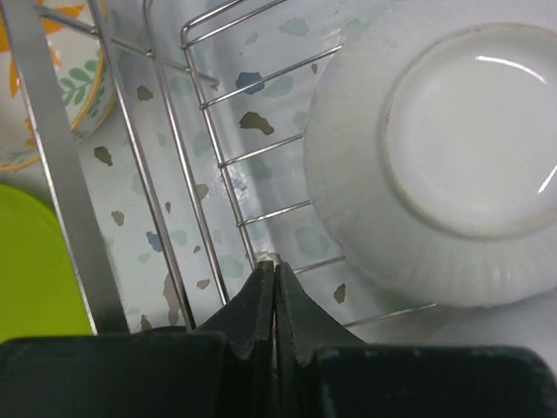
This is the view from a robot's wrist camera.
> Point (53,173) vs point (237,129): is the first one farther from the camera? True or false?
False.
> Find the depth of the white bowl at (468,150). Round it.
0.11 m.
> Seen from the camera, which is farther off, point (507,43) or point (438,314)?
Point (438,314).
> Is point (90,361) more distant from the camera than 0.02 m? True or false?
True.
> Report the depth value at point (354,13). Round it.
0.20 m.
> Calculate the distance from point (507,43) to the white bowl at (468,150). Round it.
0.03 m.
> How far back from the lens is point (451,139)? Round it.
0.11 m.
